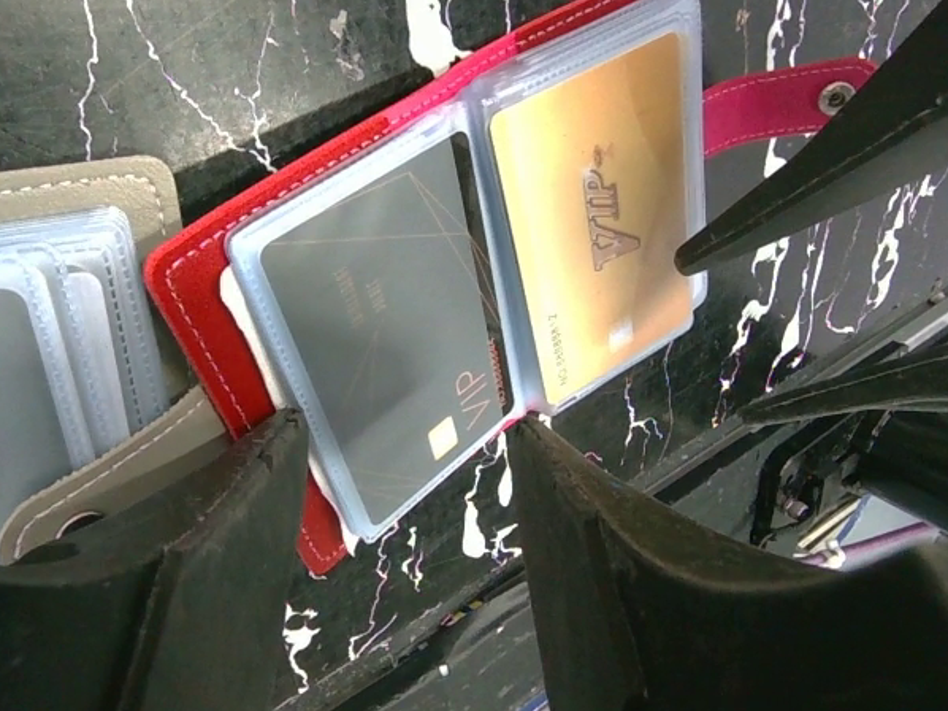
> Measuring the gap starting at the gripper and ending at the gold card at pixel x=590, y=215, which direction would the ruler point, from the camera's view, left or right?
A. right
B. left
A
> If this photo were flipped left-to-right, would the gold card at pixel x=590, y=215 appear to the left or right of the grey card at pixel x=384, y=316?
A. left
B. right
A
